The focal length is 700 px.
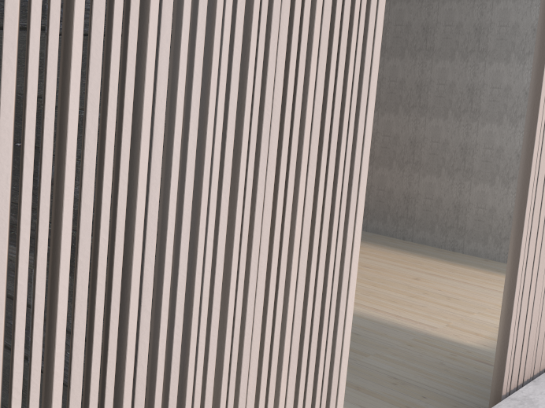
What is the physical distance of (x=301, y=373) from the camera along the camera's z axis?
1.42 metres

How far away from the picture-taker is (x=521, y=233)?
7.25 feet

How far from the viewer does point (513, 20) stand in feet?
17.8

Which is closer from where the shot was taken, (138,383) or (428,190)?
(138,383)

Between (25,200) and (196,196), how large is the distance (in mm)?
310

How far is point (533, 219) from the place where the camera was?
7.37 ft

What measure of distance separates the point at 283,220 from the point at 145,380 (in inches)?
15.1

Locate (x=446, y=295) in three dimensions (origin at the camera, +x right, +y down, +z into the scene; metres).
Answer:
(1.12, 0.59, 4.47)

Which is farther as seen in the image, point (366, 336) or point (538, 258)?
point (366, 336)

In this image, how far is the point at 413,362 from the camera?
3227mm

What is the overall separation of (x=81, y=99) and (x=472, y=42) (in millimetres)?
4452

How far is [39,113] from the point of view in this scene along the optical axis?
2.10 meters

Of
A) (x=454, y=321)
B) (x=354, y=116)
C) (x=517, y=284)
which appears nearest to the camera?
(x=354, y=116)

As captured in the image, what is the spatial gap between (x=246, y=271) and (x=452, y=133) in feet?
16.1

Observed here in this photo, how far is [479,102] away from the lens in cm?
567

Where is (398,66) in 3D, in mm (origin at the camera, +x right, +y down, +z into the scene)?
(1128, -1239, 6183)

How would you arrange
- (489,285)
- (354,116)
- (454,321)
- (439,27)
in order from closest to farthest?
(354,116), (454,321), (489,285), (439,27)

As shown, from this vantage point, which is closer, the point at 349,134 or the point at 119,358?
the point at 119,358

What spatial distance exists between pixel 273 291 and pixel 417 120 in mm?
5017

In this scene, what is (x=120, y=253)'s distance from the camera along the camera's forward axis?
1.04 m

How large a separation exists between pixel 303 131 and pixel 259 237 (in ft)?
0.71

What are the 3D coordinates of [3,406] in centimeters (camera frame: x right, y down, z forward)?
(-86, 65, 233)

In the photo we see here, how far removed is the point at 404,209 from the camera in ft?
20.4
